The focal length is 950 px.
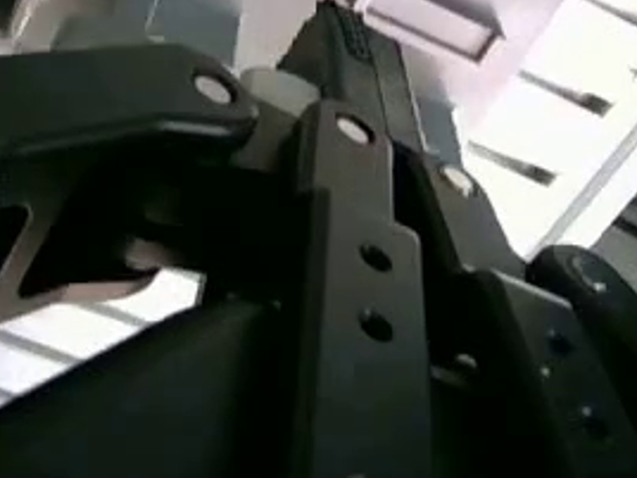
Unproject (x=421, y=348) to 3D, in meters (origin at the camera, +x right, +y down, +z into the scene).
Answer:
(0.009, 0.010, 0.089)

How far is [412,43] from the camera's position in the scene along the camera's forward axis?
347 millimetres

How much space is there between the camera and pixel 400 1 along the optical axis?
1.109ft

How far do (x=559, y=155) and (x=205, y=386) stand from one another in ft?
1.13

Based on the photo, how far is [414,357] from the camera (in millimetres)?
87

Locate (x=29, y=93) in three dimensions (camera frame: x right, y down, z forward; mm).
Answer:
(-30, -15, 97)

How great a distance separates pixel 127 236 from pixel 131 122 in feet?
0.05

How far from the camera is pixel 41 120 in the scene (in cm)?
9.5

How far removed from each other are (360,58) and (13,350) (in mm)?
369

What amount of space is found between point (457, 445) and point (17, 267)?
4.8 centimetres

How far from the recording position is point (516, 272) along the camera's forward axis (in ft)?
0.38

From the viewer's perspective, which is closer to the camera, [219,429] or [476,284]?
[219,429]

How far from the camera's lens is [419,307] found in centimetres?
9.4

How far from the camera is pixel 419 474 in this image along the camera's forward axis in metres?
0.07

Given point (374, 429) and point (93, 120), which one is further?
point (93, 120)

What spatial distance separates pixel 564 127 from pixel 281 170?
30.1 cm

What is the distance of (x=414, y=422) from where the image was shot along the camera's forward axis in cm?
8.0

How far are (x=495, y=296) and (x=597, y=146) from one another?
31.8 cm

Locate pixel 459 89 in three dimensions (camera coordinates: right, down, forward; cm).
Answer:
(5.6, -6.0, 37.4)

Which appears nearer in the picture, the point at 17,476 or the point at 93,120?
the point at 17,476

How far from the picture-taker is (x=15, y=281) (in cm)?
10.0
